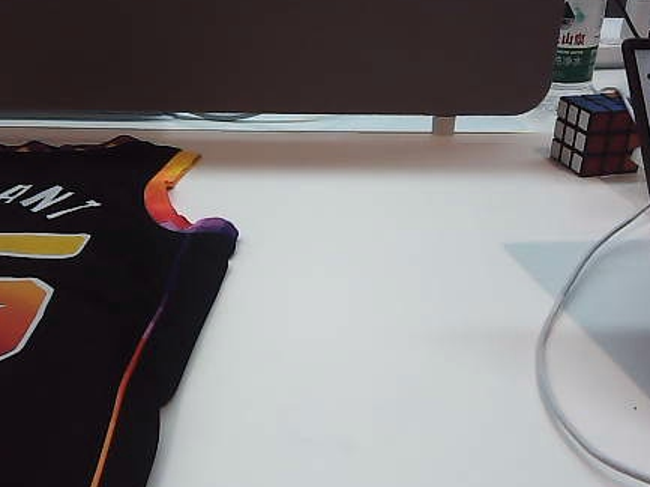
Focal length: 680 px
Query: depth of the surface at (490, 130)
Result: 29.0 inches
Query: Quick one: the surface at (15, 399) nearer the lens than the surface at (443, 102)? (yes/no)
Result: yes
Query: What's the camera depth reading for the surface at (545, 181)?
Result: 24.1 inches
